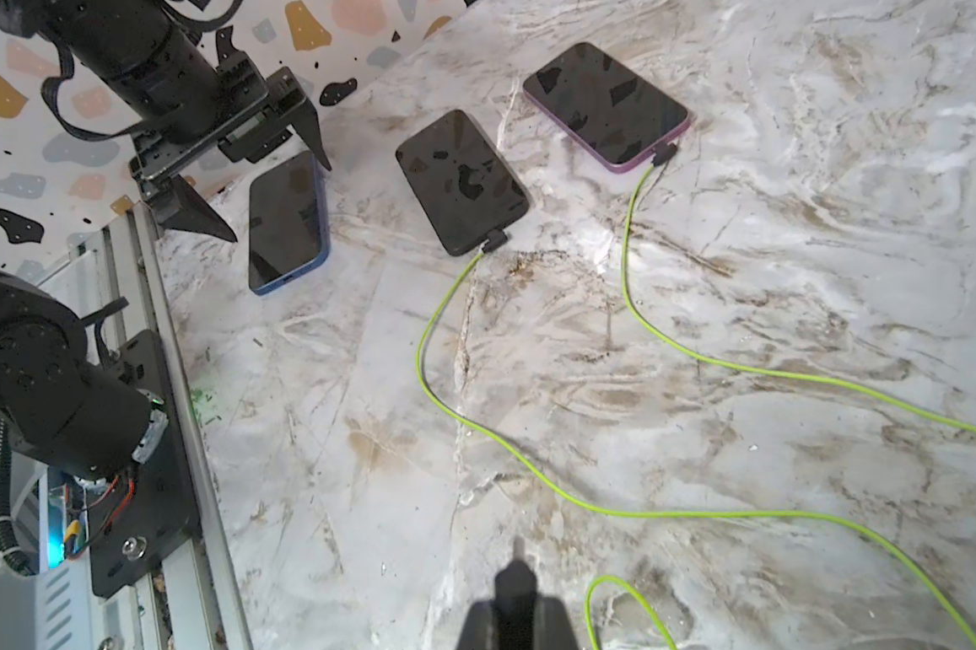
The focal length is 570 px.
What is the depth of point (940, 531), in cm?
23.7
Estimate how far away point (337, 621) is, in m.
0.30
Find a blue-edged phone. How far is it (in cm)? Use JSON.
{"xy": [289, 244], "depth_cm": 48.0}
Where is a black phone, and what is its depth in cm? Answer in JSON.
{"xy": [464, 185], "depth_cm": 44.7}
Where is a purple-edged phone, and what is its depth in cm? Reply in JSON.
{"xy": [610, 108], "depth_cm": 43.9}
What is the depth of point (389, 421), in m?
0.36
